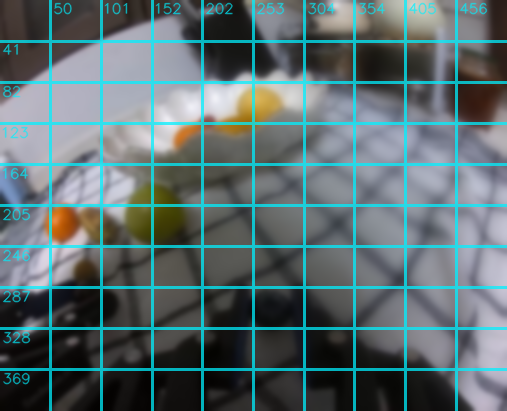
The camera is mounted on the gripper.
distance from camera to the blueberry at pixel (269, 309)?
Roughly 10.0 cm.

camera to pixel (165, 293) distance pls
Roughly 15.1 cm.

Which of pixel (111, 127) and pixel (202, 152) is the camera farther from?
Pixel (111, 127).

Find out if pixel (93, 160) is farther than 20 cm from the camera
Yes.

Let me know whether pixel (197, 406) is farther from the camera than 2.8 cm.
Yes.

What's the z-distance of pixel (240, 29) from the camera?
Roughly 40.6 cm.

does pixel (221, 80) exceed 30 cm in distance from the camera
Yes.

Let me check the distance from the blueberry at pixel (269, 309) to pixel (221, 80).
Roughly 47.0 cm.

